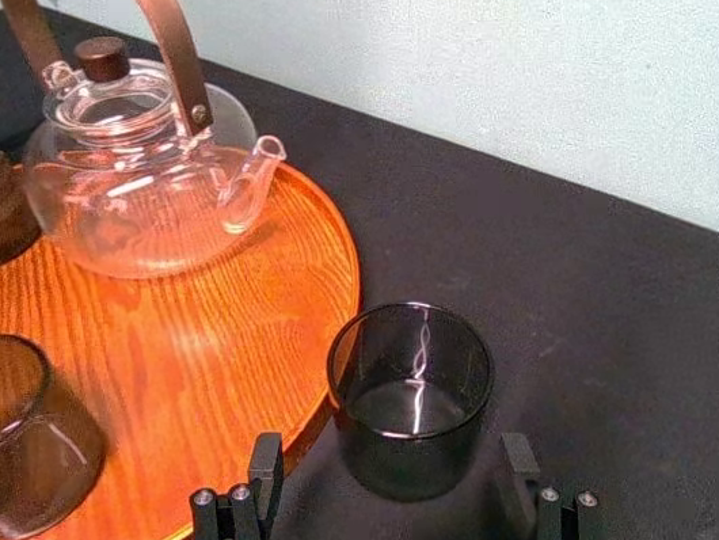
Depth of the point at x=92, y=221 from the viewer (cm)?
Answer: Somewhere near 30.0 centimeters.
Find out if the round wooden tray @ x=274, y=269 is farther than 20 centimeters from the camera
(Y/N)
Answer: Y.
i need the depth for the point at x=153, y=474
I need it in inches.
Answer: Roughly 9.5 inches from the viewpoint.
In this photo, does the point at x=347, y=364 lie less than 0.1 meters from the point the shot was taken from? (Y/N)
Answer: N.
